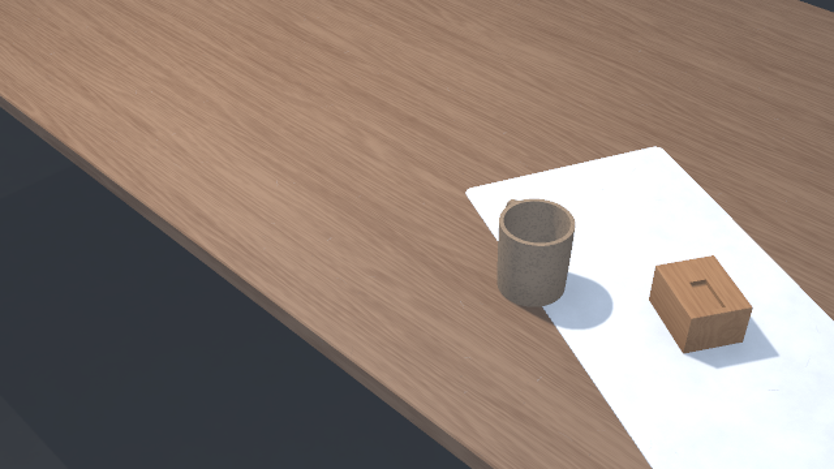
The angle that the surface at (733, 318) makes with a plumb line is 1°.
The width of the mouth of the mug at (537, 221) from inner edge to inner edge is 7.2 centimetres.
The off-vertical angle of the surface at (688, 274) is 90°.
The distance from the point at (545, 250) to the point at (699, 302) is 16.7 centimetres.
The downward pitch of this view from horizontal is 39°.
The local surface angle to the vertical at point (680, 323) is 0°.
